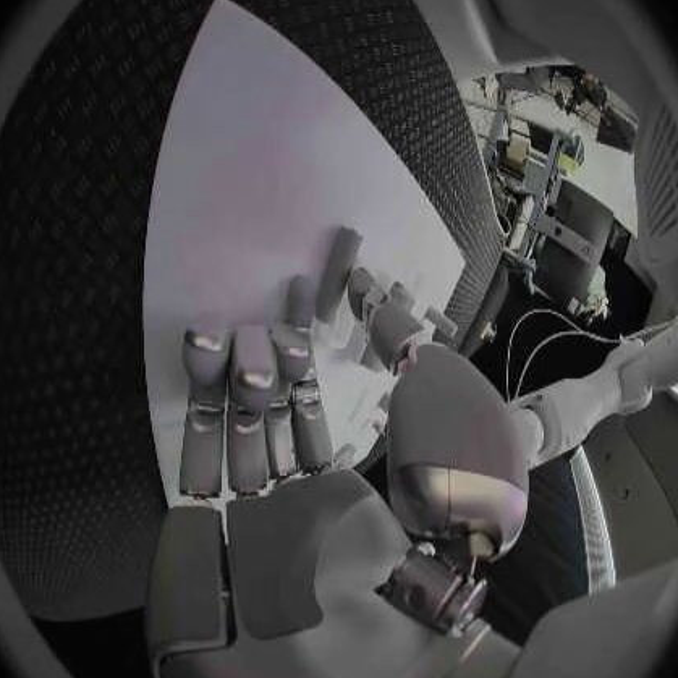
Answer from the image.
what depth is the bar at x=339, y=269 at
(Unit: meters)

It's about 0.129 m away.

